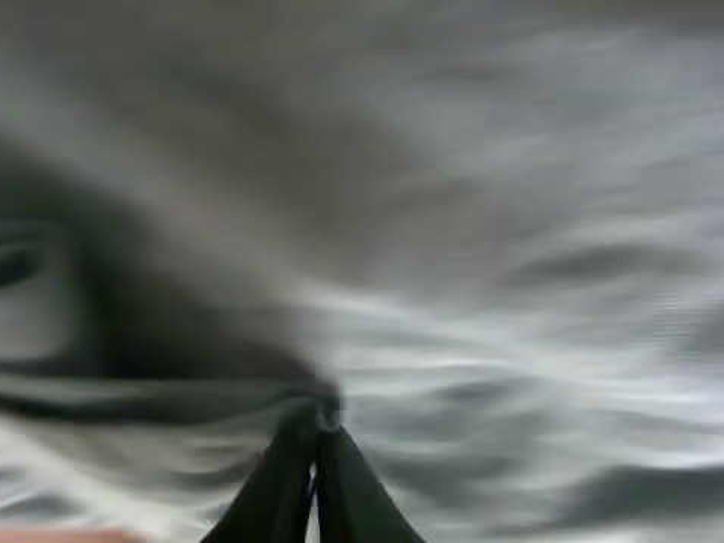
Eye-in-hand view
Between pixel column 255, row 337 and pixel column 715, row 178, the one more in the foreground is pixel column 715, row 178.
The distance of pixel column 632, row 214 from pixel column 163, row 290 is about nine centimetres.
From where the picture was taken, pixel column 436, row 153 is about eight centimetres away.
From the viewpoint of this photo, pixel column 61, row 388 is eleven centimetres away.
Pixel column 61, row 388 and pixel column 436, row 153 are ten centimetres apart.
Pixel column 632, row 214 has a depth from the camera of nine centimetres.
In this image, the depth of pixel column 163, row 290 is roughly ten centimetres.
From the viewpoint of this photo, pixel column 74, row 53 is eight centimetres away.
